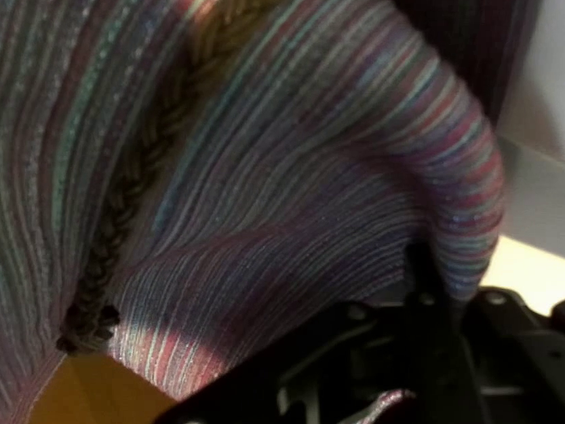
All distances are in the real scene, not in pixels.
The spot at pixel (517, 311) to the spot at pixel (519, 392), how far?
roughly 2.8 cm
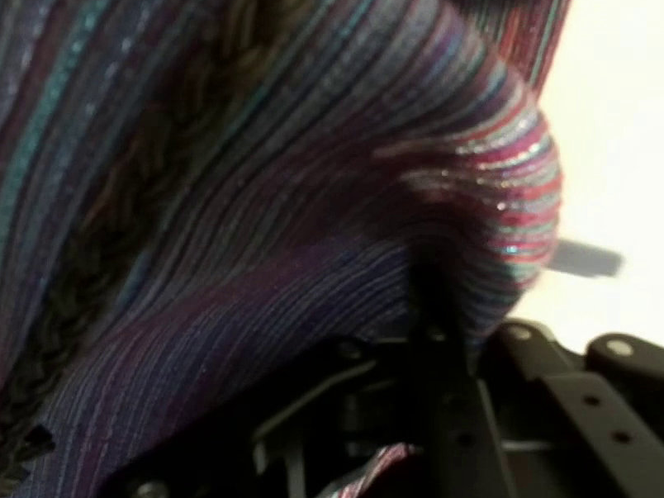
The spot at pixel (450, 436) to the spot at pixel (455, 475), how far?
roughly 1.0 cm
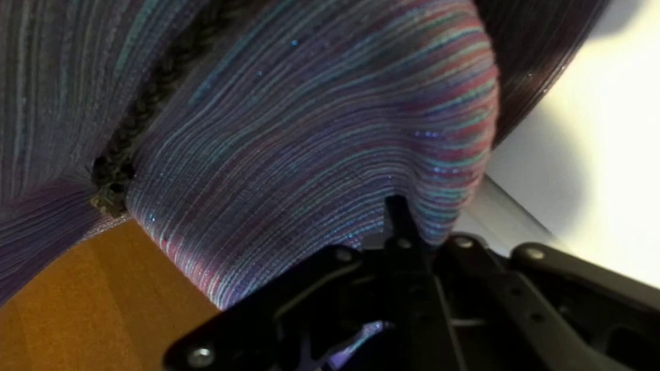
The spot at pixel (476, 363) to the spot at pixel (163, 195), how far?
roughly 15.2 cm
